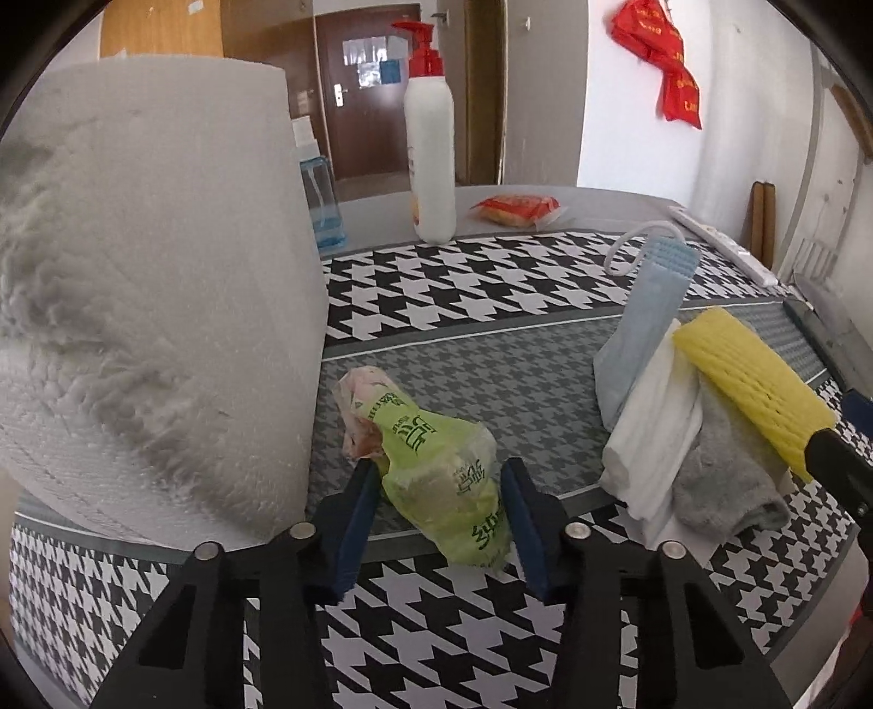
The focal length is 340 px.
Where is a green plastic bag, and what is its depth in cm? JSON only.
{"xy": [437, 463], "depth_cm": 9.3}
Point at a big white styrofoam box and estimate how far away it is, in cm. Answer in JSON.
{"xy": [165, 296], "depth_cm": 5.1}
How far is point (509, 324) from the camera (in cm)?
19.8
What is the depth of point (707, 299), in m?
0.221
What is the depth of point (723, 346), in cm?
12.9
